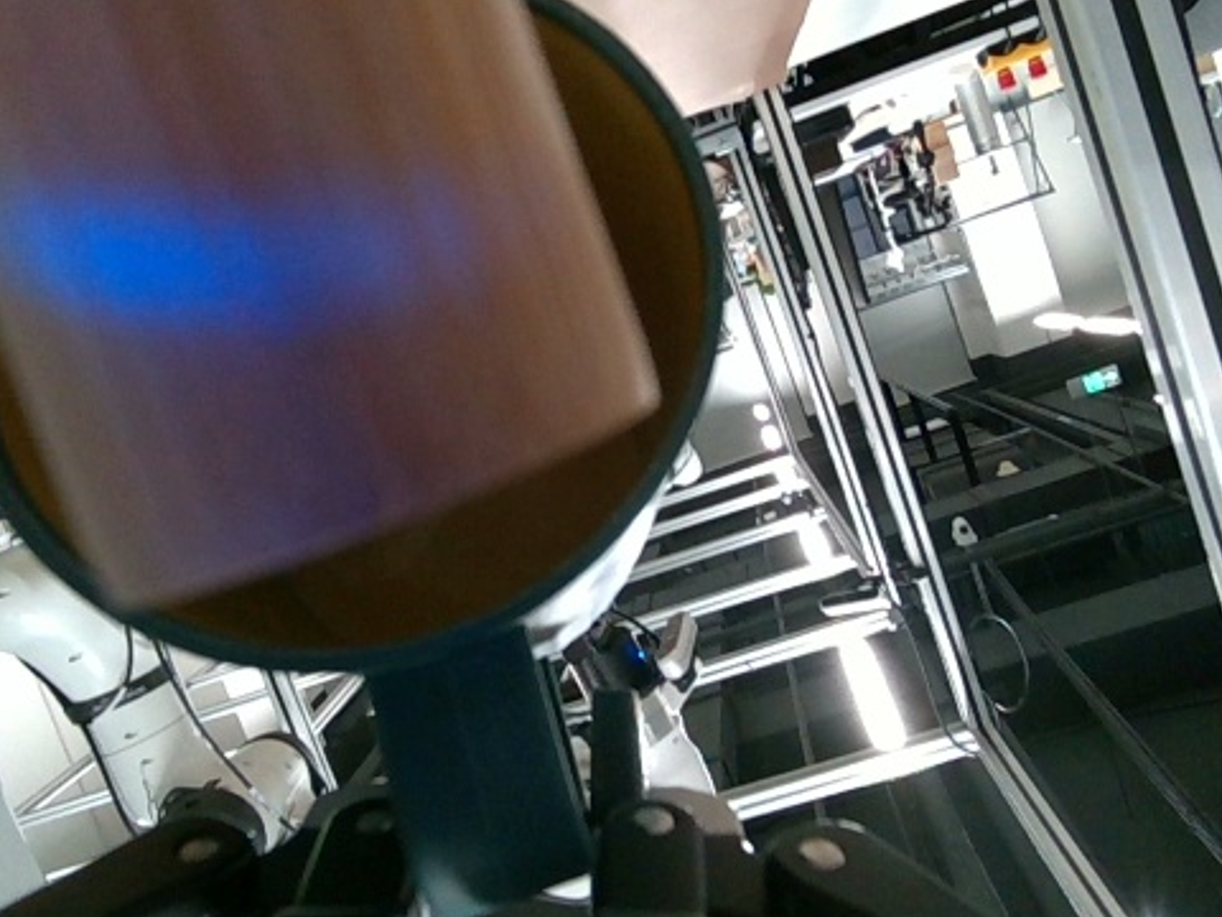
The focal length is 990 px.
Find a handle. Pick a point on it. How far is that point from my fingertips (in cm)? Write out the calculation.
Where the fingertips would meet: pixel (536, 781), depth ≈ 16.4 cm
Handle: pixel (469, 722), depth ≈ 10.5 cm
Ahead = object depth − fingertip depth = 10.5 − 16.4 = -5.9 cm
Right of the fingertips ≈ -0.3 cm
Down from the fingertips ≈ -2.9 cm
Straight-line distance = √(ahead² + right² + down²) = √((-5.9)² + (-0.3)² + (-2.9)²) = 6.6 cm
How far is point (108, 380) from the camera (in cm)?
8.2
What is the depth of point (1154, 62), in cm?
43.4
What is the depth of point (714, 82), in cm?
146.7
